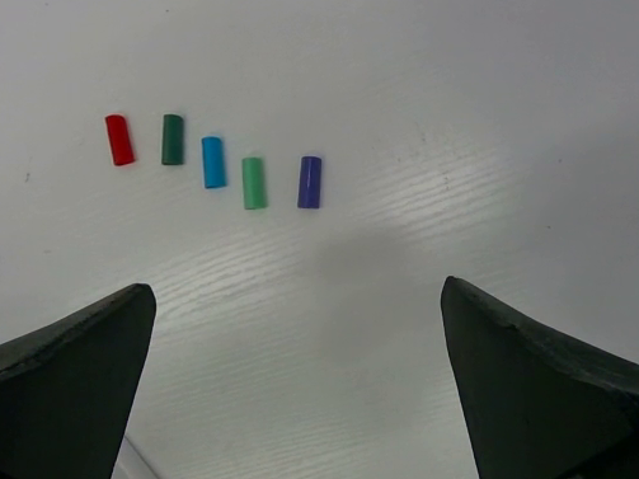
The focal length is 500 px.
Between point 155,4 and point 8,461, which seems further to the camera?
point 155,4

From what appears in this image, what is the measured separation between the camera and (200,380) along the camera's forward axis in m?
0.308

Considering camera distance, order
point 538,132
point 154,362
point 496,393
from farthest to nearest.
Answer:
point 154,362, point 538,132, point 496,393

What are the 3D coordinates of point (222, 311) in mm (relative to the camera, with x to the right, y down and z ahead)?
(-59, 44, 307)

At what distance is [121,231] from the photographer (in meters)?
0.314

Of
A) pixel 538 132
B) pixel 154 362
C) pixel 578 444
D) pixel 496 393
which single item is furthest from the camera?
pixel 154 362

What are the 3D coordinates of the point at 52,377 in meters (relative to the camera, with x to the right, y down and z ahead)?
(-0.050, 0.026, 0.093)

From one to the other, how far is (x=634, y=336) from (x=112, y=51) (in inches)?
14.02

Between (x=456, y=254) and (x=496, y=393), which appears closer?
(x=496, y=393)

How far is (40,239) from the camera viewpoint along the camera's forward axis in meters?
0.320

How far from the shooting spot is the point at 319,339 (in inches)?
11.82

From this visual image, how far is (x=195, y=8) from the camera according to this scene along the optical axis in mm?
309

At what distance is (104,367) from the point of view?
115 millimetres

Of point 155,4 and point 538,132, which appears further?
point 155,4

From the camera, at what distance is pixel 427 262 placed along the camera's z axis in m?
0.293

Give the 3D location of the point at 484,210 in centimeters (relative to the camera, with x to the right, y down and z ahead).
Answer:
(9.5, -1.7, 28.9)

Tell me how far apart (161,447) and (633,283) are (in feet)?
0.965

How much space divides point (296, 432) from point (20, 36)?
31.0cm

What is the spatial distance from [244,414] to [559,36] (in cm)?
28.9

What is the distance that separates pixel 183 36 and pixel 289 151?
0.100 m

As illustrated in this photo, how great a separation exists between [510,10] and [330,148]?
0.131 metres

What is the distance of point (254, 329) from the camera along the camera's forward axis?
0.999 ft

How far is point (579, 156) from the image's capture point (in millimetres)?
284
